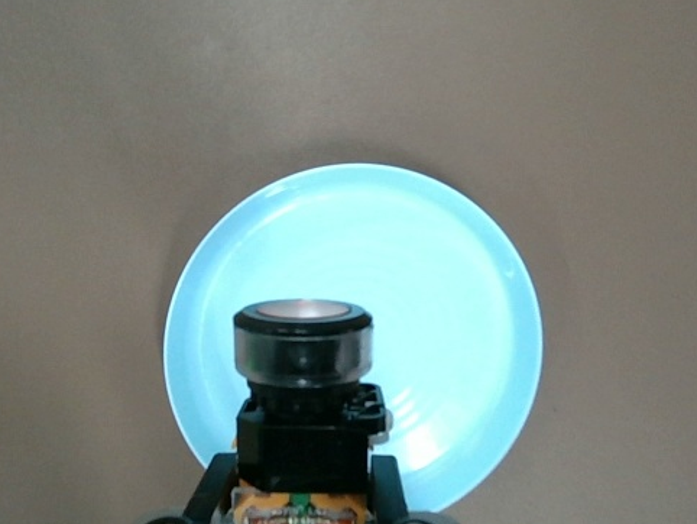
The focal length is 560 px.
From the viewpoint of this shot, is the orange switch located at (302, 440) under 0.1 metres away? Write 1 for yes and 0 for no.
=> 0
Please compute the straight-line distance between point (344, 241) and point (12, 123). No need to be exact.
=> 0.16 metres
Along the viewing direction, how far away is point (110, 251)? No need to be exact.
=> 0.27 metres
